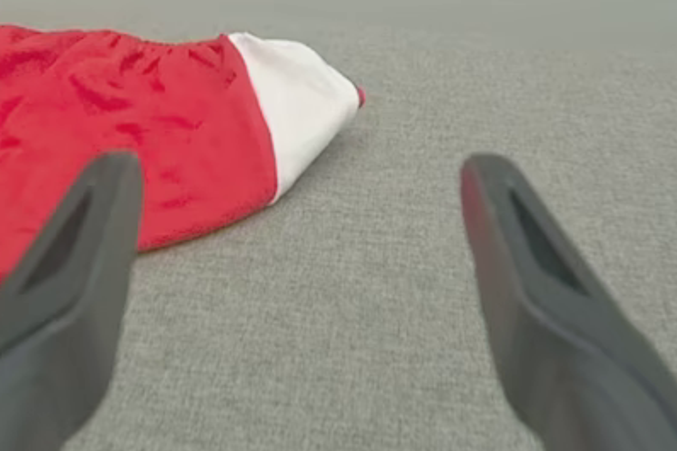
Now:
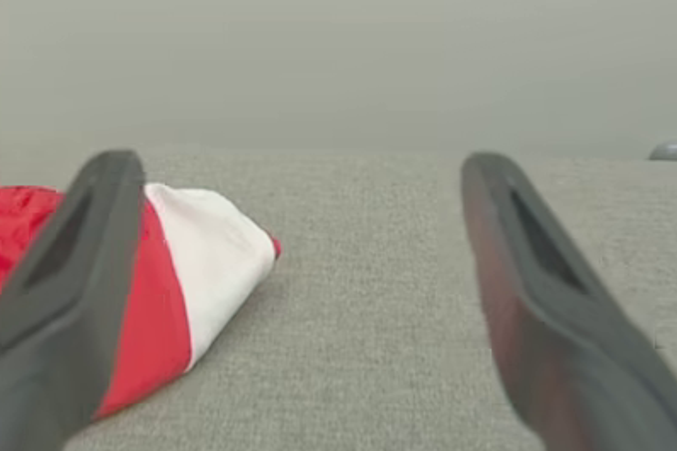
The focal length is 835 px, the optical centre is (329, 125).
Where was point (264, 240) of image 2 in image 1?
[348, 88]
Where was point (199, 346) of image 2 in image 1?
[285, 181]
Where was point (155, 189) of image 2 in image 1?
[242, 38]
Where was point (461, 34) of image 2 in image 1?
out of view
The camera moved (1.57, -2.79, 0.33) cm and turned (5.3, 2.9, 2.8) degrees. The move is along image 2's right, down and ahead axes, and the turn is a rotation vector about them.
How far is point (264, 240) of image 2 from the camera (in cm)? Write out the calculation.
Match in image 1: (348, 88)
Lens distortion: small
Corrected for the turn = (348, 88) rotated by (-5.3, -2.9, -2.8) degrees = (306, 165)
Disparity in y = 165 - 240 = -75 px
Pixels from centre = 165 - 125 = 40 px
Depth = (focal length * move down - pixels from centre * move ahead) / disparity = (835 * (-2.79) - 40 * 0.33) / (-75) = (-2329.65 - 13.2) / (-75) = -2342.85 / (-75) = 31.2 cm
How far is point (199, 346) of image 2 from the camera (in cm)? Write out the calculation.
Match in image 1: (285, 181)
Lens distortion: small
Corrected for the turn = (285, 181) rotated by (-5.3, -2.9, -2.8) degrees = (246, 263)
Disparity in y = 263 - 346 = -83 px
Pixels from centre = 263 - 125 = 138 px
Depth = (focal length * move down - pixels from centre * move ahead) / disparity = (835 * (-2.79) - 138 * 0.33) / (-83) = (-2329.65 - 45.54) / (-83) = -2375.19 / (-83) = 28.6 cm
